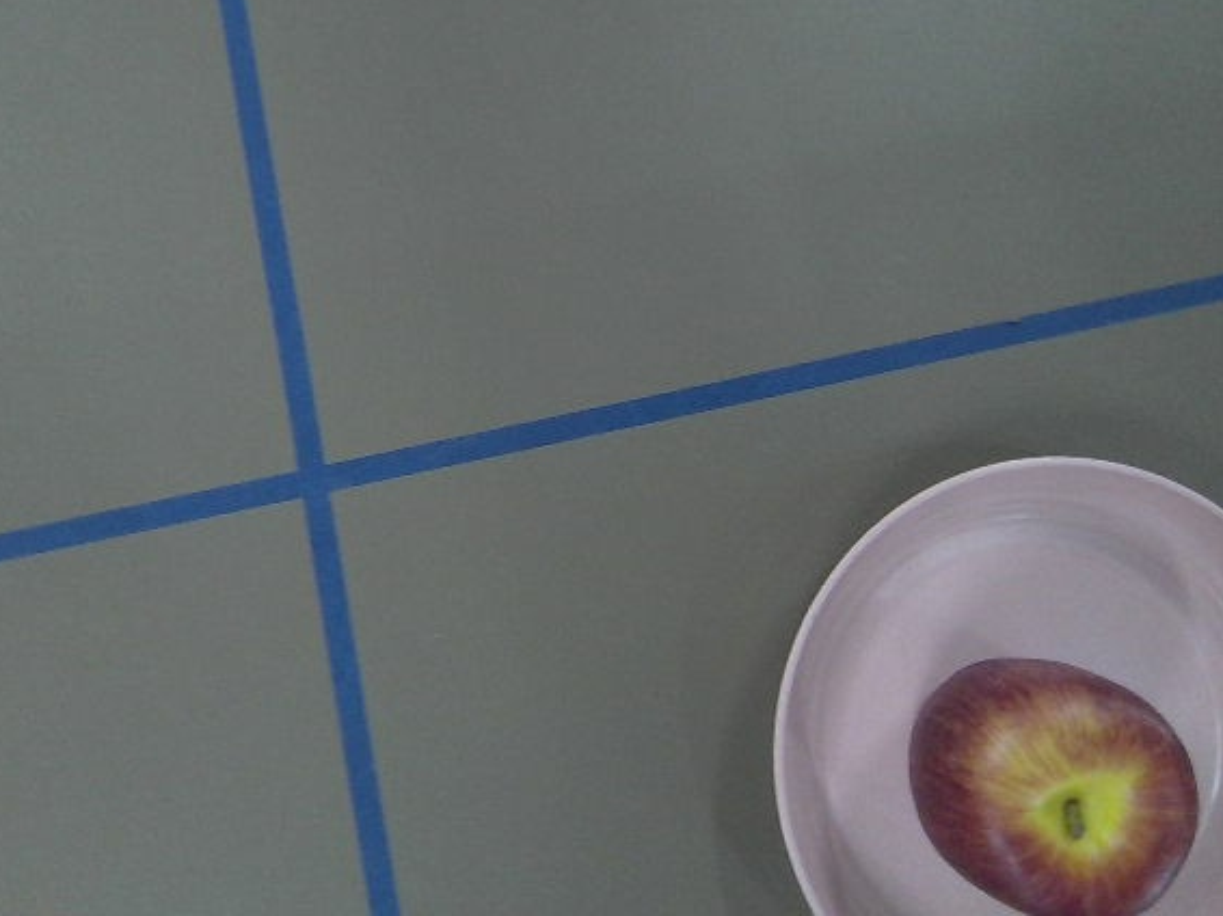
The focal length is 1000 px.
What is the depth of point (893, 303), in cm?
35.5
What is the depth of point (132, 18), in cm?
35.3
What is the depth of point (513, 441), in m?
0.344
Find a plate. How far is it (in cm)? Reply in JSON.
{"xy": [1103, 569], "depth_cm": 33.8}
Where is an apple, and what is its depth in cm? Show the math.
Pixel: (1055, 785)
Endpoints: (912, 787), (1195, 787)
Size in the image = 1195 − 912 = 283 px
True size ≈ 8.0 cm
Distance from the camera = focal length × true size / size in the image = 1000 × 8.0 / 283 = 28.3 cm
